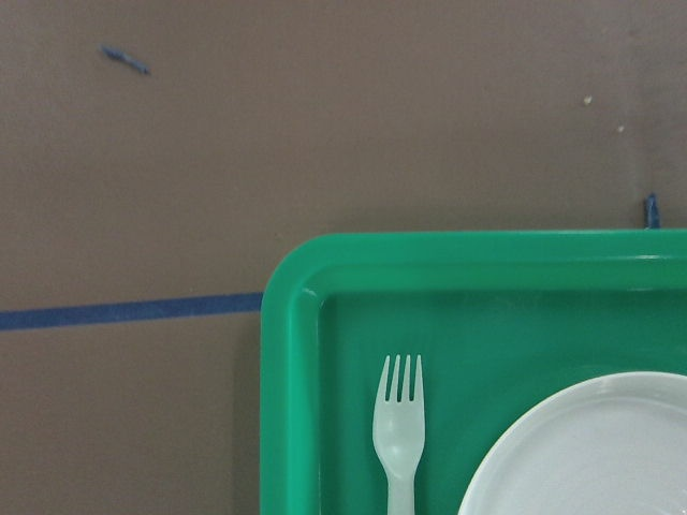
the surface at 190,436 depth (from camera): 25.5 cm.
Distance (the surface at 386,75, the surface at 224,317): 15.9 cm.
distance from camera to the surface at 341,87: 27.7 cm.
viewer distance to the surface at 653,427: 24.1 cm.
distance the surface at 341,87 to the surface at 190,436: 20.3 cm.
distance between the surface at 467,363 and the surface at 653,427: 9.3 cm.
